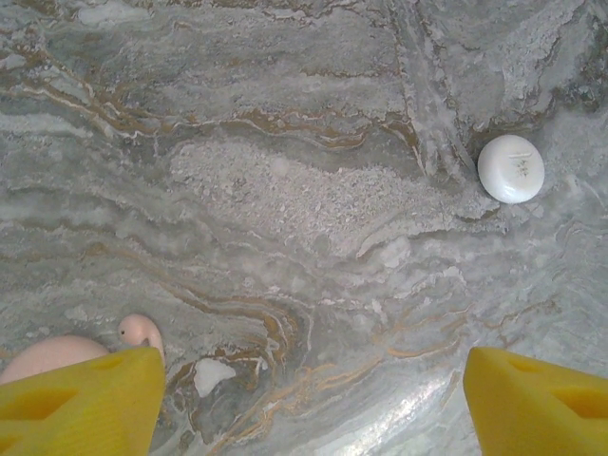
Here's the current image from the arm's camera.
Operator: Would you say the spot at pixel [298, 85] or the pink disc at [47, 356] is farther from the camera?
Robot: the spot at pixel [298, 85]
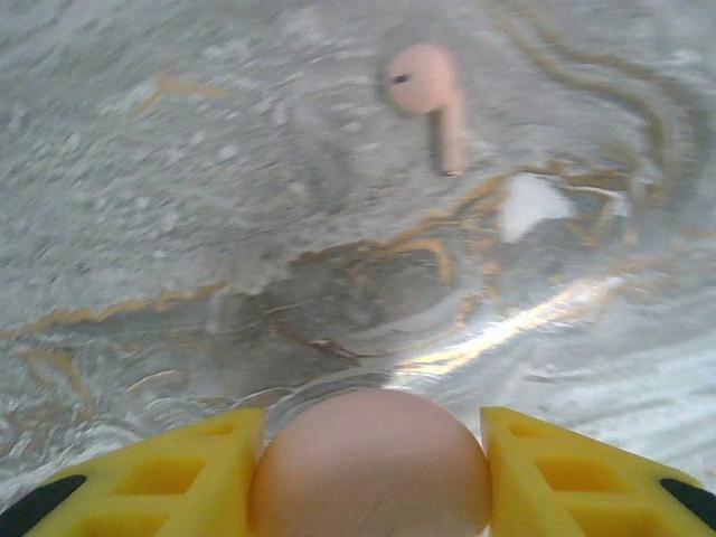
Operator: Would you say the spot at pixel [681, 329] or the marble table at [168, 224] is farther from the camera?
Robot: the spot at pixel [681, 329]
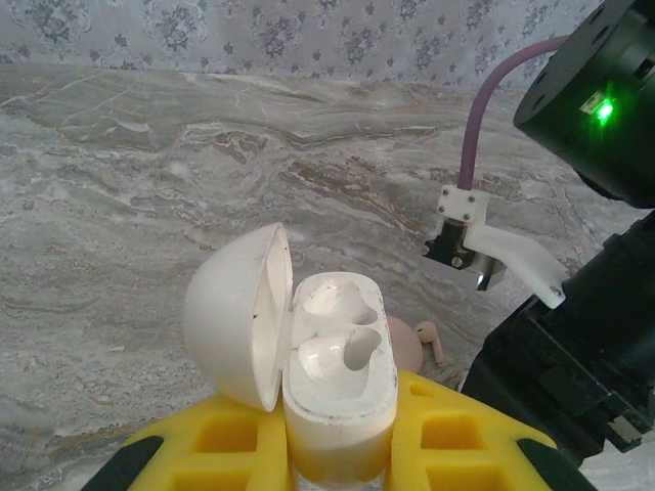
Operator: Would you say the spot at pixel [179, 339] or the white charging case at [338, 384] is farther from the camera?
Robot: the spot at pixel [179, 339]
